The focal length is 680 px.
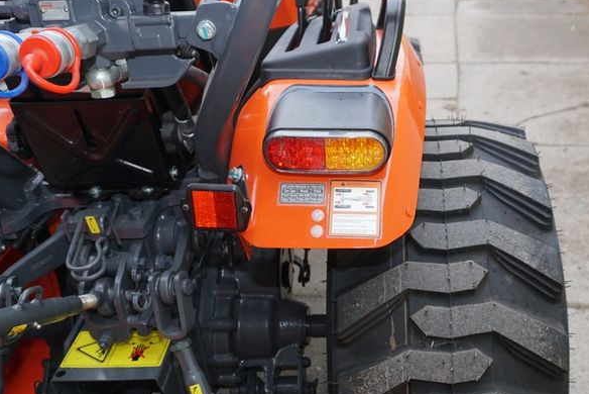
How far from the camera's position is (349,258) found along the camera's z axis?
5.75 feet

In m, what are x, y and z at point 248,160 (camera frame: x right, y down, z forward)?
(-0.11, -0.09, 1.68)

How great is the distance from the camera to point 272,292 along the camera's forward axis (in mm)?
2102

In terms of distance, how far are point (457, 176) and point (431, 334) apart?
1.57 feet

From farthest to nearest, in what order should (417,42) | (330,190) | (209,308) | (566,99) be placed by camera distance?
(566,99), (417,42), (209,308), (330,190)

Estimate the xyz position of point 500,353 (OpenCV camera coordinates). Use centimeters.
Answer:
(51, 38, 163)

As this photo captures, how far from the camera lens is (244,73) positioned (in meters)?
1.45

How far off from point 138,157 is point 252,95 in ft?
1.08

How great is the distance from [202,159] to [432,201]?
24.0 inches

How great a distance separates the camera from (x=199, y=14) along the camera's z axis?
4.79ft

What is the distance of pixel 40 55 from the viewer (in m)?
1.24

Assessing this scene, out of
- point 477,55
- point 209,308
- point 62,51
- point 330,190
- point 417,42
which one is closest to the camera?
point 62,51

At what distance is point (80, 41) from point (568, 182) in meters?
3.50

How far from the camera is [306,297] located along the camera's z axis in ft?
10.9

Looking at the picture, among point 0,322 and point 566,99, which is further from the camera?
point 566,99

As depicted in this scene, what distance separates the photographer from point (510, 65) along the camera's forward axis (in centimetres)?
606

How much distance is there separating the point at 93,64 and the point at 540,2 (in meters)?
7.31

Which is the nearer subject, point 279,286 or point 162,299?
point 162,299

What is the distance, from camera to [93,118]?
1.69 metres

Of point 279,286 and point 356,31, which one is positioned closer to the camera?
point 356,31

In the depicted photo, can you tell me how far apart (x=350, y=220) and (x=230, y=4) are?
527mm

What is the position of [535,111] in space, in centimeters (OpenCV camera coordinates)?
(185, -66, 514)

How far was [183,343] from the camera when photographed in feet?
5.71
